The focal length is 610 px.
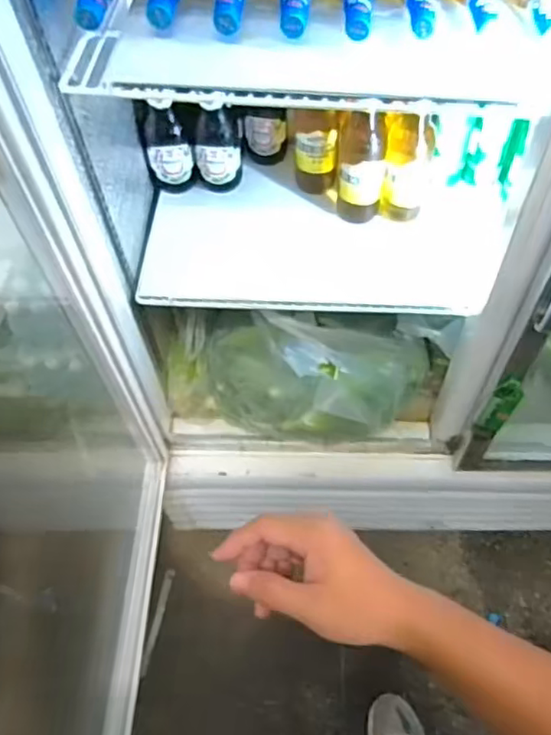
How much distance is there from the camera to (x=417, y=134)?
87.0cm

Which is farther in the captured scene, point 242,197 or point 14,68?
point 242,197

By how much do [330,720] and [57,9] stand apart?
1315mm

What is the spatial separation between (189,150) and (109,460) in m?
0.931

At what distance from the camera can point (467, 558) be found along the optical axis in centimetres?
145.3

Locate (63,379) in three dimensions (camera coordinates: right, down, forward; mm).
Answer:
(-524, 30, 1599)

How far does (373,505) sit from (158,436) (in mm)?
477

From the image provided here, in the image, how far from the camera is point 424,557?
4.757 feet

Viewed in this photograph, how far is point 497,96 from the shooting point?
692 millimetres

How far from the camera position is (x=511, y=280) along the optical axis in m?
0.758

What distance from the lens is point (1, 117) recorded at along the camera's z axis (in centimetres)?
57.8

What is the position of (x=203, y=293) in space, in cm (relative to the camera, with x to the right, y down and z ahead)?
(-10.8, -11.4, 96.3)

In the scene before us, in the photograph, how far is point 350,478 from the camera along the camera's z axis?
1221mm

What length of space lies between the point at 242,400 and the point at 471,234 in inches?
19.30

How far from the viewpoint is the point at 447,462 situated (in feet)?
4.019

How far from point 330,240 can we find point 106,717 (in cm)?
80.7

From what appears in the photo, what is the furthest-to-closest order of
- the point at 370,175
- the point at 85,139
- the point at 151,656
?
the point at 151,656, the point at 370,175, the point at 85,139

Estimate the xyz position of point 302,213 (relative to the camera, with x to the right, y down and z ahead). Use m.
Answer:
(0.050, -0.262, 1.040)

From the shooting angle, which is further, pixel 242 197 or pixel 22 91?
pixel 242 197

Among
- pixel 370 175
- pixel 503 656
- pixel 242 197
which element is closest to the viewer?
pixel 503 656

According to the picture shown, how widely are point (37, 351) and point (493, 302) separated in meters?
1.150

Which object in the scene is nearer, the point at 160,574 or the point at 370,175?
the point at 370,175

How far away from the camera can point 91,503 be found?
1.614 m
